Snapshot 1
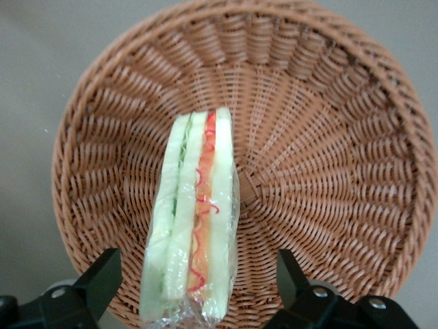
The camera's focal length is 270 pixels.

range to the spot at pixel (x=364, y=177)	23.6 centimeters
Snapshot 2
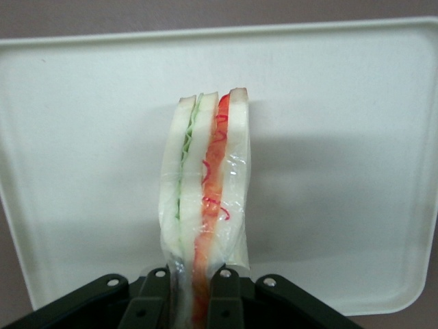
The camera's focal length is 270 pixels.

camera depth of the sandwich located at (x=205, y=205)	13.0 centimeters
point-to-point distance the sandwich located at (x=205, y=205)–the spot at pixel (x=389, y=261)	22.4 centimeters
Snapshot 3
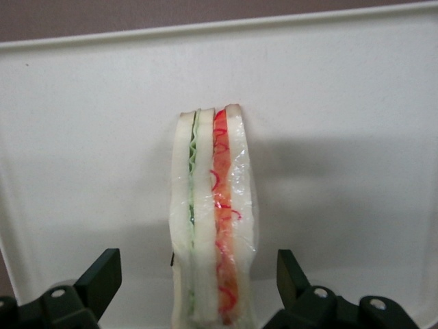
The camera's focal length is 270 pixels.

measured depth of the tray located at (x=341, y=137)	20.1 centimeters
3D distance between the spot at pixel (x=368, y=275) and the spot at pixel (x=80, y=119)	27.3 centimeters
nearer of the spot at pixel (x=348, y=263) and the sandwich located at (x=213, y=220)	The sandwich located at (x=213, y=220)
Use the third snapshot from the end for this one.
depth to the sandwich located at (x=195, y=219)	16.4 centimeters
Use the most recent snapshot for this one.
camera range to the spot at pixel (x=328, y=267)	22.9 centimeters
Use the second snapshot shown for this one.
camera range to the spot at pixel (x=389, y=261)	25.5 centimeters
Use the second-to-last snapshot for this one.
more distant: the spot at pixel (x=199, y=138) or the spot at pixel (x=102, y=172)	The spot at pixel (x=102, y=172)
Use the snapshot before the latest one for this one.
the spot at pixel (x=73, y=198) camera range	23.5 centimeters
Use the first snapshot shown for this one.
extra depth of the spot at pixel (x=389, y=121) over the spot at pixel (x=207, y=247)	4.2 centimeters
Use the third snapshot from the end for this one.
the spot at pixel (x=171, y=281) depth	14.5 centimeters
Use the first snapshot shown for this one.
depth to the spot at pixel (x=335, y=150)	23.4 centimeters
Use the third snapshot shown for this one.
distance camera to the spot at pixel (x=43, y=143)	21.2 centimeters
